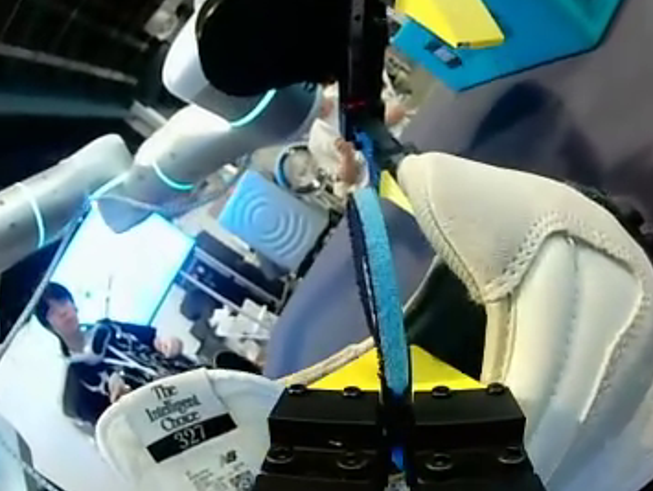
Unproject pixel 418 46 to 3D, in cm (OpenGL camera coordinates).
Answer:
(12.9, 29.7, -51.2)

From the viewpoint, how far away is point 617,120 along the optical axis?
0.187 m

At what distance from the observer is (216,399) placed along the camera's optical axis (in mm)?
127

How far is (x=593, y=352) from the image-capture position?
7.5 centimetres

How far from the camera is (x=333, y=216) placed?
11.536 ft

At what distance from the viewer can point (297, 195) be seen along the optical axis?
337.1 centimetres

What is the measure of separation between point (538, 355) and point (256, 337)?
14.499ft

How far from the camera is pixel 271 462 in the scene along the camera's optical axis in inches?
2.86

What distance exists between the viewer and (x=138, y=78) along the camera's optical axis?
17.760ft

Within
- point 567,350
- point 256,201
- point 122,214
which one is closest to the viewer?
point 567,350

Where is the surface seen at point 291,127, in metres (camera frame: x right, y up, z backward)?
(-0.040, 0.124, -0.399)

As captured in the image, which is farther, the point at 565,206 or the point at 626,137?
the point at 626,137

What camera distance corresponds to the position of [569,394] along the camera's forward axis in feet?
0.250

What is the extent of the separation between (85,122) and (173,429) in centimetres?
595.4

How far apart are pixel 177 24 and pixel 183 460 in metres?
6.605

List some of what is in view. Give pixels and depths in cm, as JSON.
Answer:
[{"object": "sneaker", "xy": [578, 306], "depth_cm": 7.7}]

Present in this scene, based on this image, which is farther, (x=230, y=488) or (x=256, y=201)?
(x=256, y=201)

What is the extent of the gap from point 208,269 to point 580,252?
4.672 metres
